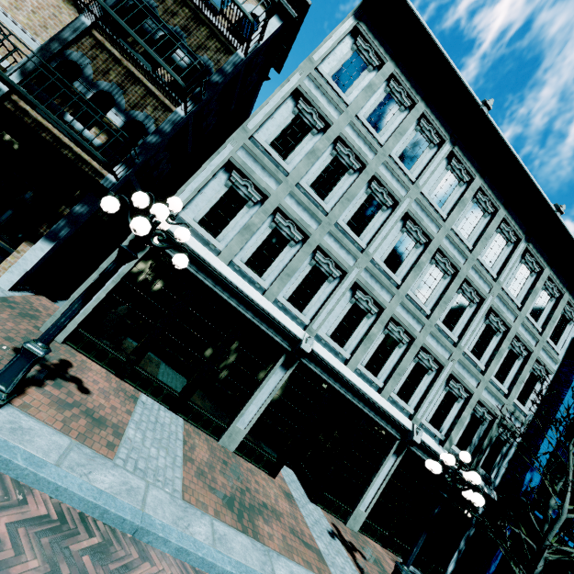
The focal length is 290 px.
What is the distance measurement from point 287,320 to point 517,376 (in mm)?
10001

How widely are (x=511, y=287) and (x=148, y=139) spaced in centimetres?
1367

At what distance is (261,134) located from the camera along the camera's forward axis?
8223 millimetres

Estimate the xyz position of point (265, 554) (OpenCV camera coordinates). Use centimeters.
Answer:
(-36, 458, 505)

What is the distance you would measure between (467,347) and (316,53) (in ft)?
36.0

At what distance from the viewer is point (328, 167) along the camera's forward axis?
29.2 feet

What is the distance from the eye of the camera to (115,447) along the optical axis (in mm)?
4807

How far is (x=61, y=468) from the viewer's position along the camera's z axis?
3705 mm

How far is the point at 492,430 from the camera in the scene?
36.2ft

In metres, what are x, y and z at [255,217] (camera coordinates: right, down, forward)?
(-0.85, -1.91, 8.00)

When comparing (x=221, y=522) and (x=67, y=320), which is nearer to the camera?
(x=67, y=320)

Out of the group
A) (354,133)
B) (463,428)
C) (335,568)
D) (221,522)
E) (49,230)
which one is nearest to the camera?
(221,522)

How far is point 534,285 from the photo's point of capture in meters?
11.8

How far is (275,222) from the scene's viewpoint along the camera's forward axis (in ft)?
27.2

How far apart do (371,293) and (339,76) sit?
22.1 ft

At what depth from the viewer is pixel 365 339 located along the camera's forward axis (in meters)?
9.19

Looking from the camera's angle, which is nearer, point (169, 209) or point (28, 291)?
point (169, 209)

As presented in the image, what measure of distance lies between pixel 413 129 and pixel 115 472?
11931 mm

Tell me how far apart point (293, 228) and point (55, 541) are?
7377 mm

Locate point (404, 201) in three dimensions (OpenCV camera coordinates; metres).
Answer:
(3.85, -2.80, 9.61)

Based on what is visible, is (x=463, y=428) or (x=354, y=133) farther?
(x=463, y=428)

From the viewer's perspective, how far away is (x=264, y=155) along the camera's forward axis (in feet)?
26.4

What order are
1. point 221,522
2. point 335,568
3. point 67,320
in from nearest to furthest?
point 67,320 < point 221,522 < point 335,568
